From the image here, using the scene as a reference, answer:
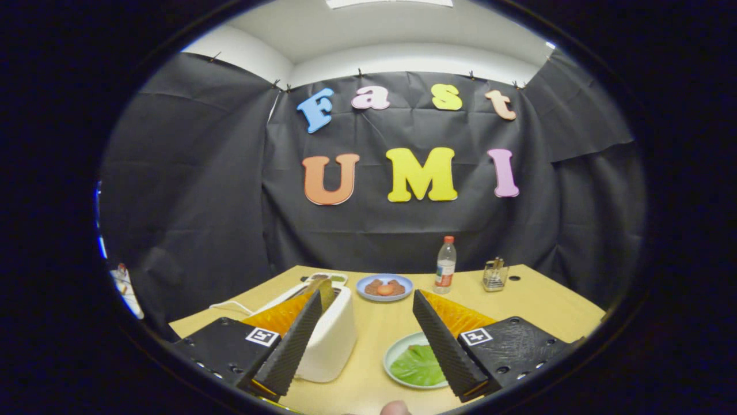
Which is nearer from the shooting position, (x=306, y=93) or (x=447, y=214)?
(x=447, y=214)

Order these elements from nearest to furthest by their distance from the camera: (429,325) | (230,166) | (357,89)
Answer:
(429,325) → (230,166) → (357,89)

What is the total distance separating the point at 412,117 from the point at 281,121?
0.837 m

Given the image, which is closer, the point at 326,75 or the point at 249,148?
the point at 249,148

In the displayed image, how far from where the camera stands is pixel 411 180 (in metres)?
0.932

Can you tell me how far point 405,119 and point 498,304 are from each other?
109.8 cm

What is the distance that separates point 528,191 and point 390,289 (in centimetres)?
99.3

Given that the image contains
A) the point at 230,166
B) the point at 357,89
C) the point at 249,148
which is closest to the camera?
the point at 230,166

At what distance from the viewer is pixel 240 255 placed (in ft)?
2.570

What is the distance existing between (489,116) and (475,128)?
177 millimetres

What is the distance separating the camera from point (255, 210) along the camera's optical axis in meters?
0.921

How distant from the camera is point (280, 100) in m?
0.991

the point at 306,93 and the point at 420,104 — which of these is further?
the point at 306,93

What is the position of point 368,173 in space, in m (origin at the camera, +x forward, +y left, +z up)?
(0.959, 0.030, 0.227)

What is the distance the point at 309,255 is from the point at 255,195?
512mm

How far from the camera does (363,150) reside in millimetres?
965

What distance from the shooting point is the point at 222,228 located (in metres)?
0.702

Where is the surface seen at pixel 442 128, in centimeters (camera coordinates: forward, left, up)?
(90.1, -38.8, 53.5)

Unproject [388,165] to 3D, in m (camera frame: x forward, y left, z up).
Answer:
(0.945, -0.079, 0.274)

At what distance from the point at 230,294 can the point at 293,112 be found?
4.447ft

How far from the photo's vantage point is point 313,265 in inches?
38.34

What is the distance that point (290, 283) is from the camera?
0.640m

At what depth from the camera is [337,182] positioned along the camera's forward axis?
0.975m
